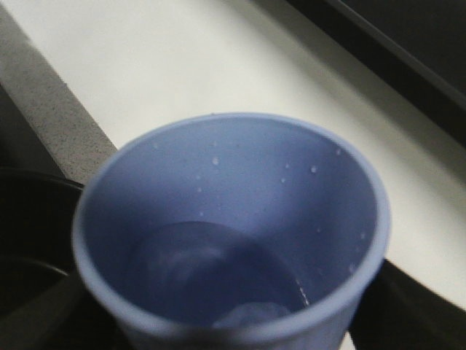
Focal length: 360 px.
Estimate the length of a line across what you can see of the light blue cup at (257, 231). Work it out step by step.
True size ≈ 8.3 cm
Edges: (73, 231), (389, 231)
Size in pixels = 389 − 73 = 316 px
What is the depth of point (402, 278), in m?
0.082
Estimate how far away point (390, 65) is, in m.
0.261
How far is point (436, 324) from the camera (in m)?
0.066
